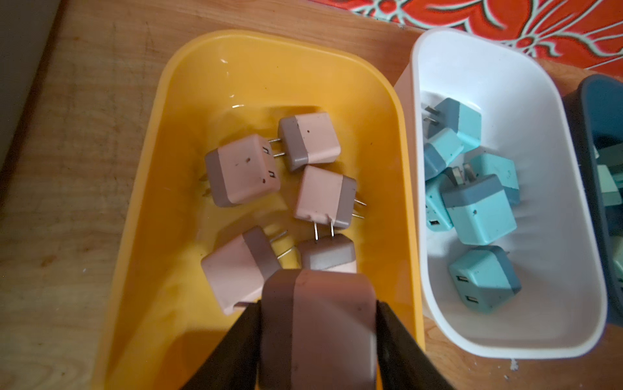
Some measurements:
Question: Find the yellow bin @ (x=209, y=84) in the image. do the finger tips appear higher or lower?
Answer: lower

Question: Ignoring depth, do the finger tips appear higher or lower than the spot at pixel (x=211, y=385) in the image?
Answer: higher

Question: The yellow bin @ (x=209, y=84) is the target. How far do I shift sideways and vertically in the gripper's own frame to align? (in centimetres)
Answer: left: 8.1 centimetres, up: 7.9 centimetres

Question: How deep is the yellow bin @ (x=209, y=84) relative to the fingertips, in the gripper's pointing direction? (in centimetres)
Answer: 12.0 centimetres

